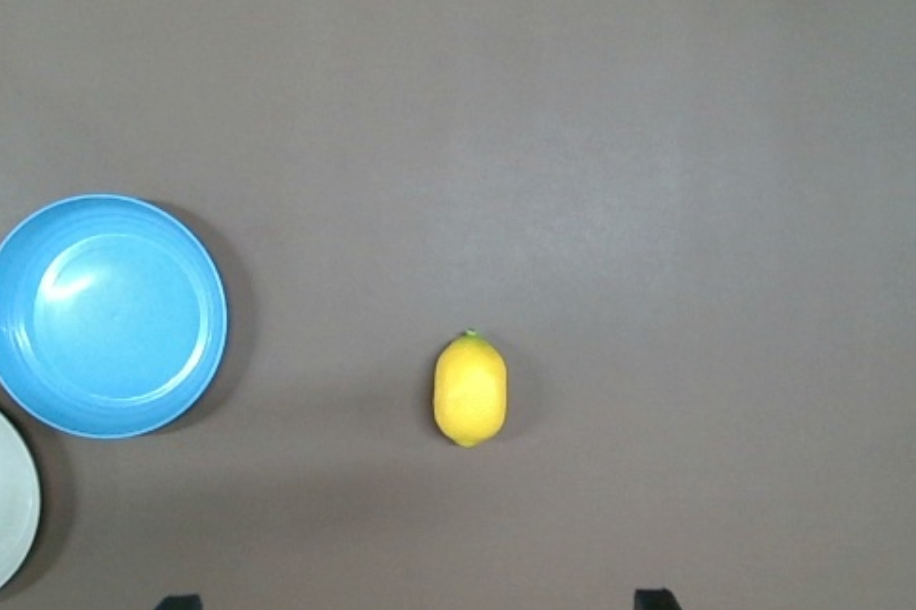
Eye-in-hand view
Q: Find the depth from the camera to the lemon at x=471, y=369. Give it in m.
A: about 0.568 metres
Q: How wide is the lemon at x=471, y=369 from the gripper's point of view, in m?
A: about 0.055 metres
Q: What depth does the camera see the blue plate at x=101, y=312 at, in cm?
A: about 60.4 centimetres
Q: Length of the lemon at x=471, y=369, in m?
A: about 0.092 metres
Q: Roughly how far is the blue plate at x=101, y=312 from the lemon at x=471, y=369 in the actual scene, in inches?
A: about 12.3 inches
